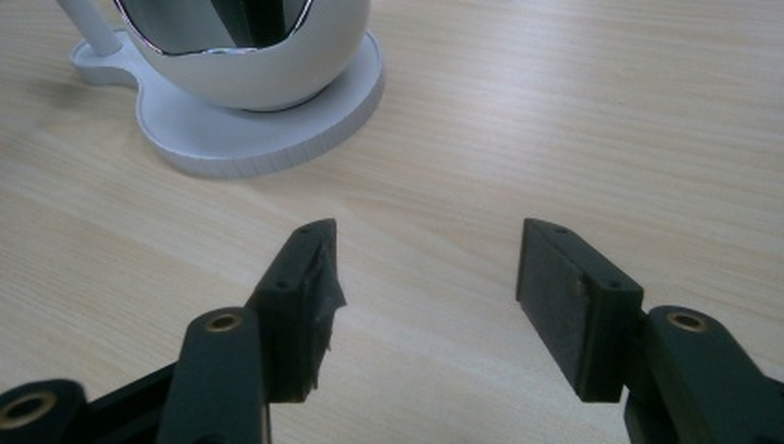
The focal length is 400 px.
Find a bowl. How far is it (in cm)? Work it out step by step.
Location: (252, 52)
Endpoints: (145, 55), (352, 55)
Span in the image = 352 - 145 = 207 px
Real span ≈ 10.2 cm
Distance from the camera = focal length × real span / span in the image = 400 × 10.2 / 207 = 19.7 cm
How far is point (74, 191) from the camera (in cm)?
24.1
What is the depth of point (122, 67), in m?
0.291
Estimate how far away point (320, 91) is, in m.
0.249
